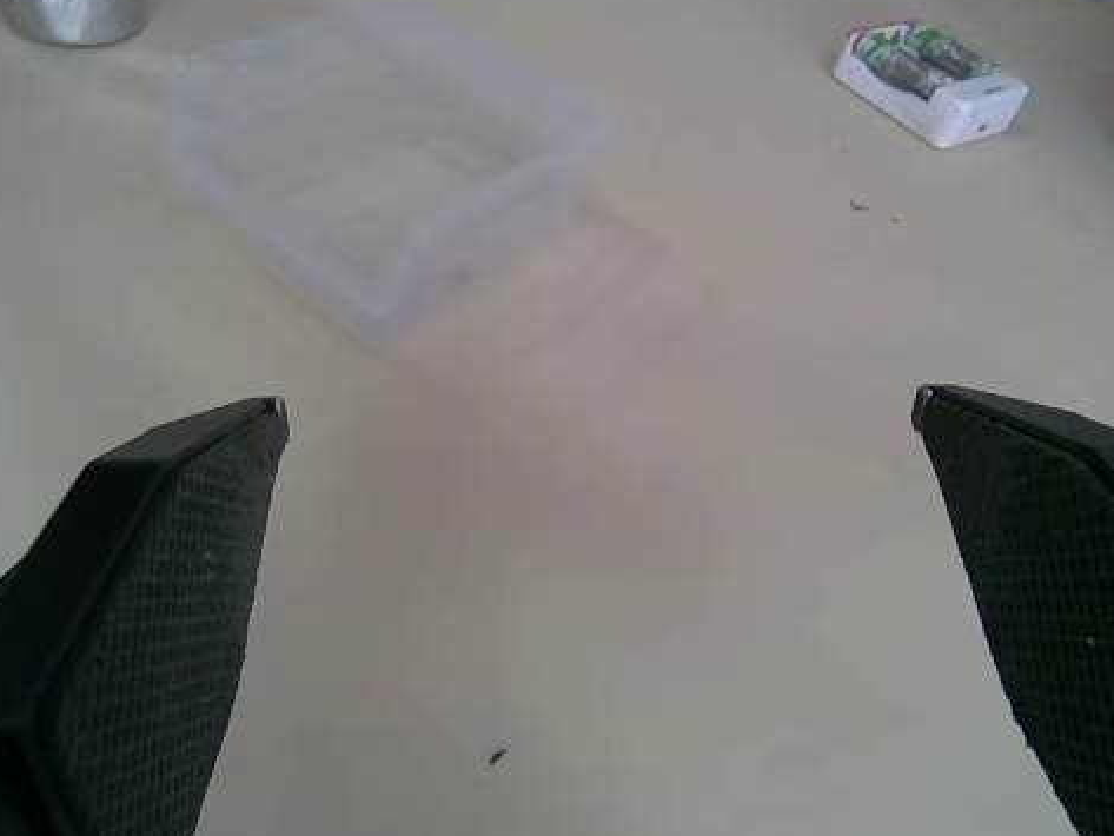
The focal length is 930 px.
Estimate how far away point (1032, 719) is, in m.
0.080
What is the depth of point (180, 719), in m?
0.072
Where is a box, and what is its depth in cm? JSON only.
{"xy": [955, 104], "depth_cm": 42.7}
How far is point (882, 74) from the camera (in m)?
0.451
